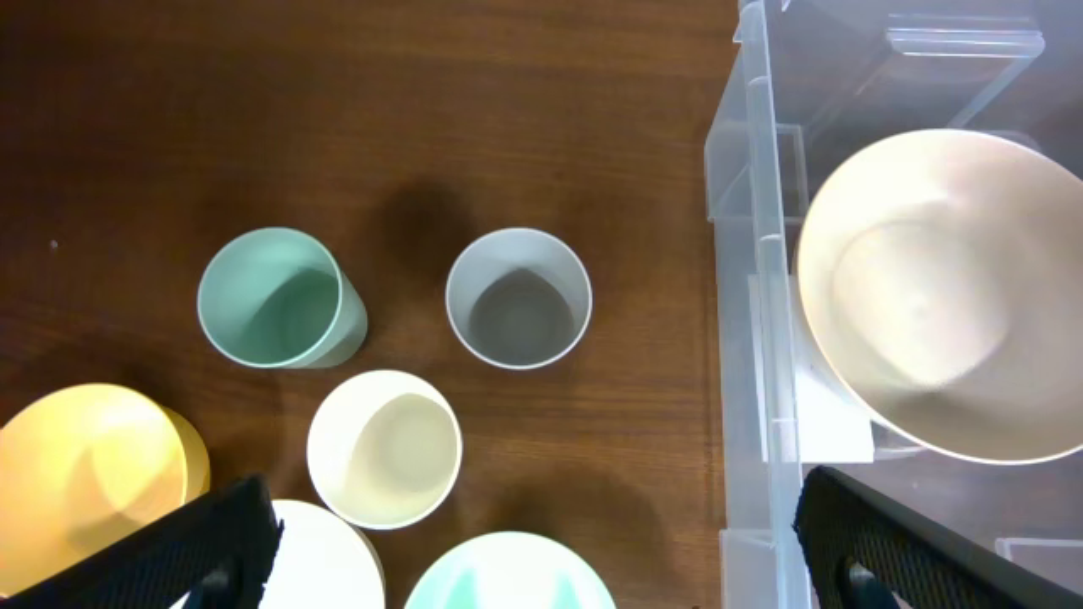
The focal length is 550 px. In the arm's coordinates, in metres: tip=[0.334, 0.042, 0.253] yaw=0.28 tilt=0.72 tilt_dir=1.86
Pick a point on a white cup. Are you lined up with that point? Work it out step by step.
White cup: pixel (520, 298)
Spot straight below the gripper: (543, 466)
Offset right in the picture ≈ -0.017 m
Offset up in the picture ≈ 0.111 m
Picture right, in the arm's axes = (cos(yaw), sin(yaw)) = (cos(0.28), sin(0.28)) = (0.961, 0.276)
Picture up, in the arm's axes = (-sin(yaw), cos(yaw)) = (-0.276, 0.961)
Move = offset right × picture right + offset up × picture up = -0.017 × (0.961, 0.276) + 0.111 × (-0.276, 0.961) = (-0.047, 0.102) m
Target = tip + move = (0.334, 0.042) + (-0.047, 0.102) = (0.287, 0.144) m
Distance to move = √((-0.047)² + 0.102²) = 0.112 m
Lined up (within 0.02 m)? 0.112 ≥ 0.02, so no
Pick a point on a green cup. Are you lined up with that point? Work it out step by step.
Green cup: pixel (283, 318)
Spot straight below the gripper: (543, 466)
Offset right in the picture ≈ -0.173 m
Offset up in the picture ≈ 0.092 m
Picture right, in the arm's axes = (cos(yaw), sin(yaw)) = (cos(0.28), sin(0.28)) = (0.961, 0.276)
Picture up, in the arm's axes = (-sin(yaw), cos(yaw)) = (-0.276, 0.961)
Move = offset right × picture right + offset up × picture up = -0.173 × (0.961, 0.276) + 0.092 × (-0.276, 0.961) = (-0.192, 0.041) m
Target = tip + move = (0.334, 0.042) + (-0.192, 0.041) = (0.142, 0.083) m
Distance to move = √((-0.192)² + 0.041²) = 0.196 m
Lined up (within 0.02 m)? 0.196 ≥ 0.02, so no
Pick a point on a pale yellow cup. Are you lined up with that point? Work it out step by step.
Pale yellow cup: pixel (104, 454)
Spot straight below the gripper: (543, 466)
Offset right in the picture ≈ -0.281 m
Offset up in the picture ≈ 0.005 m
Picture right, in the arm's axes = (cos(yaw), sin(yaw)) = (cos(0.28), sin(0.28)) = (0.961, 0.276)
Picture up, in the arm's axes = (-sin(yaw), cos(yaw)) = (-0.276, 0.961)
Move = offset right × picture right + offset up × picture up = -0.281 × (0.961, 0.276) + 0.005 × (-0.276, 0.961) = (-0.271, -0.073) m
Target = tip + move = (0.334, 0.042) + (-0.271, -0.073) = (0.063, -0.031) m
Distance to move = √((-0.271)² + (-0.073)²) = 0.281 m
Lined up (within 0.02 m)? 0.281 ≥ 0.02, so no
